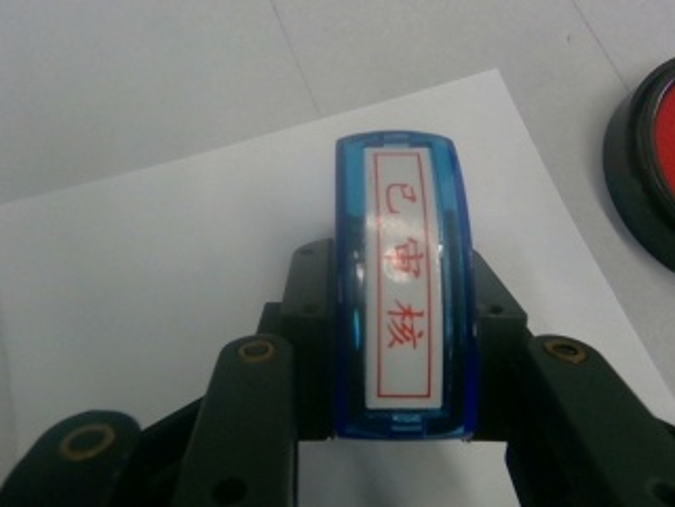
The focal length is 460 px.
Query: What's the camera depth reading for the blue stamp at pixel (406, 277)? I need it in mm.
Result: 66mm.
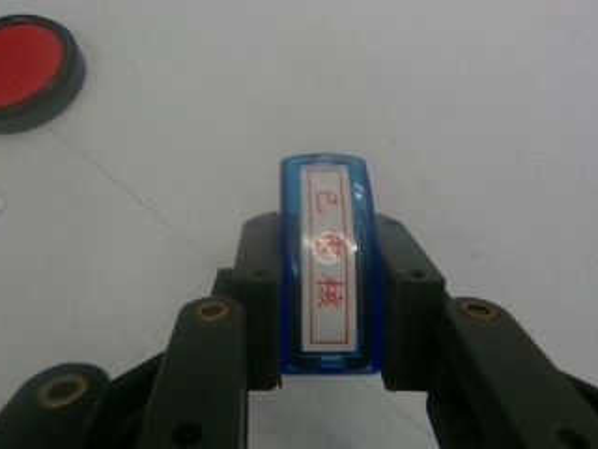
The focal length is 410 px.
Query: What's the camera depth reading for the blue stamp at pixel (329, 268)? I need it in mm.
Result: 85mm.
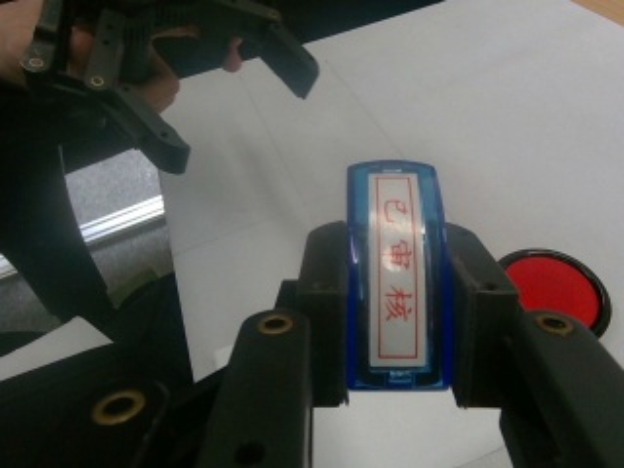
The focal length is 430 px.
Query: What's the camera depth reading for the point at (162, 217)? I need it in mm.
Result: 1389mm.
